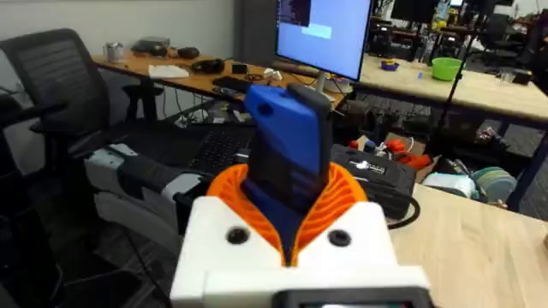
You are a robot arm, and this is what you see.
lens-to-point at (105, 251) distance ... 5.1 feet.
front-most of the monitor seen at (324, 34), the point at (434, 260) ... The point at (434, 260).
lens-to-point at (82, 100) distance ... 5.3 feet.
